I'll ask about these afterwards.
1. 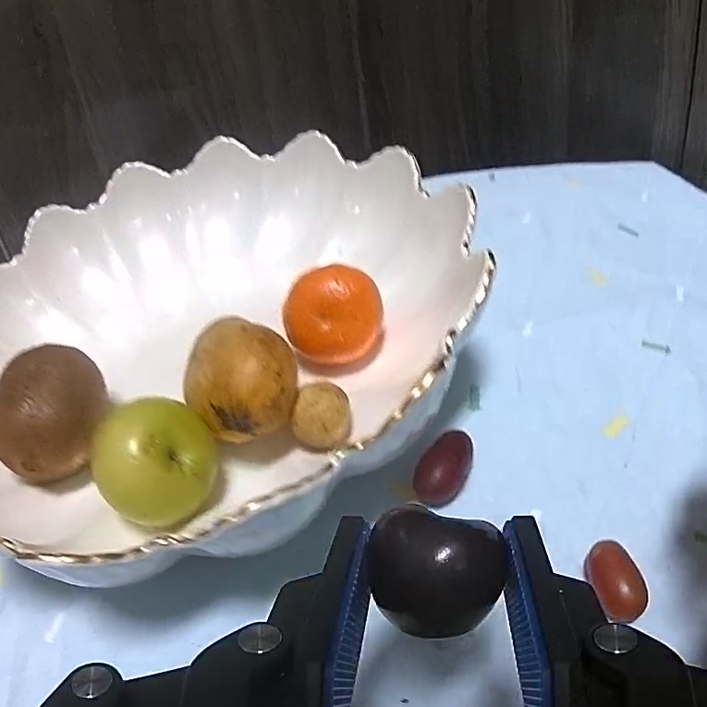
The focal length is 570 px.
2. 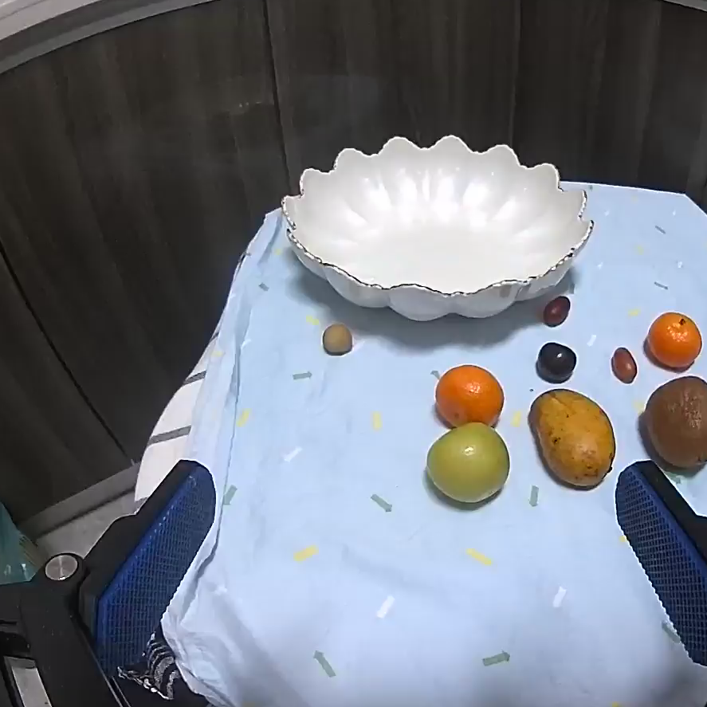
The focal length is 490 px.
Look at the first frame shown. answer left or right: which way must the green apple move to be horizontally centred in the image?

Right.

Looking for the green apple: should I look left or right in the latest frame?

Right.

